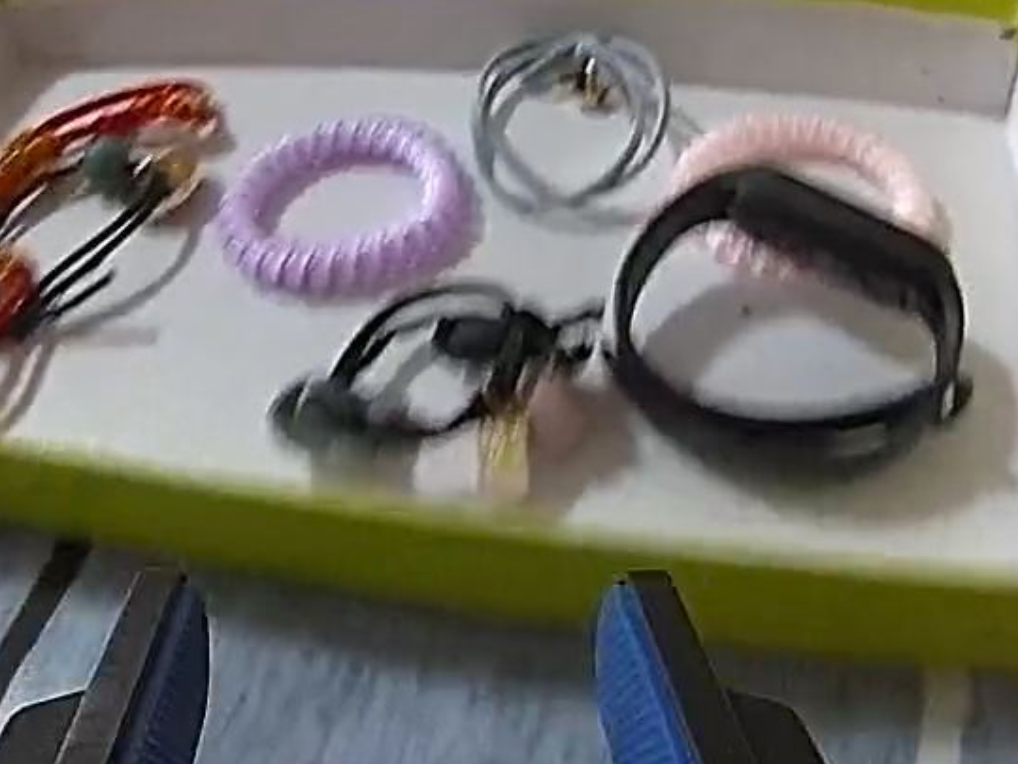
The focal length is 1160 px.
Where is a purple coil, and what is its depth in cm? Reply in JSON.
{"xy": [406, 251], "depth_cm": 23.6}
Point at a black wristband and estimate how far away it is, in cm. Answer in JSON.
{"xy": [847, 244], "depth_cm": 19.6}
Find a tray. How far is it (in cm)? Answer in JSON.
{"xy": [396, 31], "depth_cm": 28.4}
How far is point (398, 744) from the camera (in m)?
0.17
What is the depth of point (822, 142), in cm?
24.0
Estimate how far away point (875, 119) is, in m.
0.25
